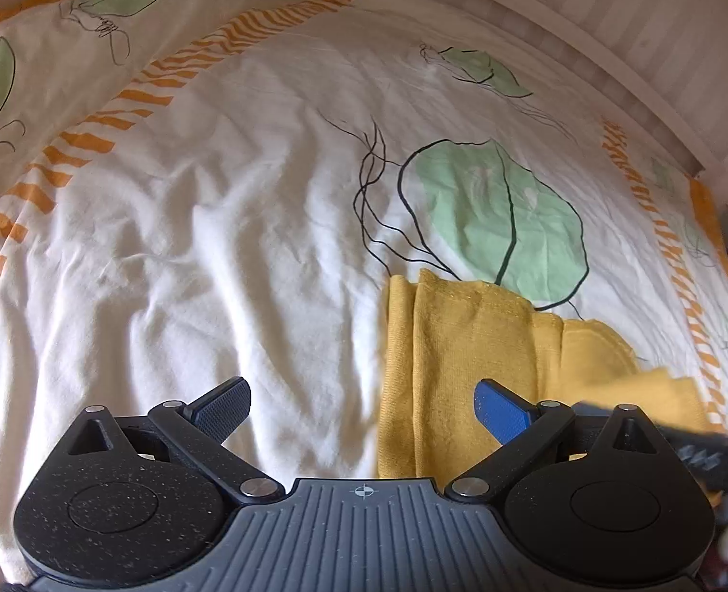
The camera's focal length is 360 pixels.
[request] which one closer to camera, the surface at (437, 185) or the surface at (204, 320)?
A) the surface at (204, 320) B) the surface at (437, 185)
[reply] A
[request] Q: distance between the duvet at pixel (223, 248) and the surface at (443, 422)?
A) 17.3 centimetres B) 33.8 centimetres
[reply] A
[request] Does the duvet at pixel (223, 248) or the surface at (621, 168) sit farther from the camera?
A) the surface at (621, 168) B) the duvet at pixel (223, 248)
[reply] A
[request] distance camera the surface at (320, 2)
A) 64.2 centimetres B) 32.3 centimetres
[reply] A
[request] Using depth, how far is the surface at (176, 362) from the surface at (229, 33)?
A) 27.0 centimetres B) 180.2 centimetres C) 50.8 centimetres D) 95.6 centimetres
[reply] C
